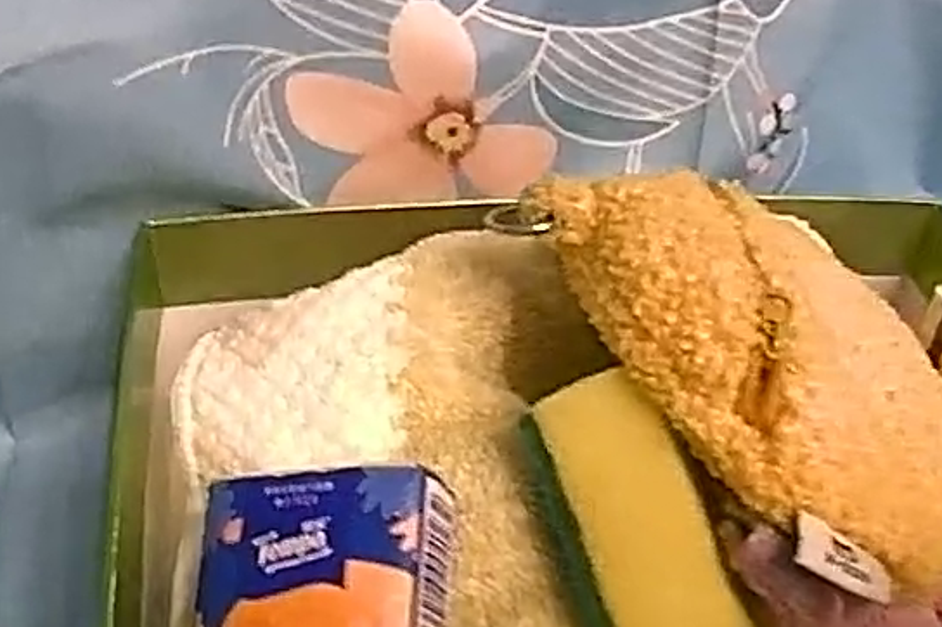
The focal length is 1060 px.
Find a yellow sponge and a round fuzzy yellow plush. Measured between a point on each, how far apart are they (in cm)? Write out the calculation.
Yellow sponge: pixel (613, 492), depth: about 20.5 cm
Round fuzzy yellow plush: pixel (845, 430), depth: about 19.3 cm
Gap in the image plane: about 4.6 cm
Depth gap = 20.5 - 19.3 = 1.2 cm
Distance = sqrt(gap in the image plane^2 + depth gap^2) = sqrt(4.6^2 + 1.2^2) = 4.8 cm
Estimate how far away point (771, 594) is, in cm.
19.6
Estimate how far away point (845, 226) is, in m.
0.336
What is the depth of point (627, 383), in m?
0.207
